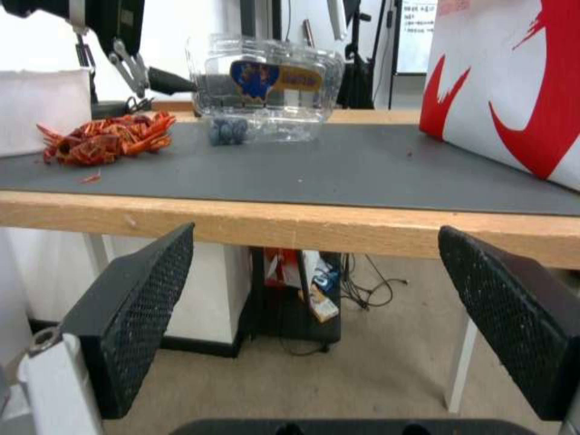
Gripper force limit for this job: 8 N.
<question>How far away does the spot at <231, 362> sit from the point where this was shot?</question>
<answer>Around 46.9 inches.</answer>
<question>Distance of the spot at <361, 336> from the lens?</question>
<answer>Somewhere near 50.6 inches.</answer>
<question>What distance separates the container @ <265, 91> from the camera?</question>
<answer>It's roughly 16.8 inches from the lens.</answer>
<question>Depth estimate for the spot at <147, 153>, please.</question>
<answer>16.9 inches from the camera.</answer>
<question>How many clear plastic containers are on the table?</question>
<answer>There is one clear plastic container on the table.</answer>
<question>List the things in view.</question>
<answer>Table, clear plastic container, reddish pile, small dark blue items, red and white bag or box, white bin, cables, gripper fingers.</answer>
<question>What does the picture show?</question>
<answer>A gripper's two dark textured fingers face a wood-edged table with a dark top, holding a clear plastic container, a red pile that looks like crayfish, and a large red and white bag or box.</answer>
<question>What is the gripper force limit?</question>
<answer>8 N.</answer>
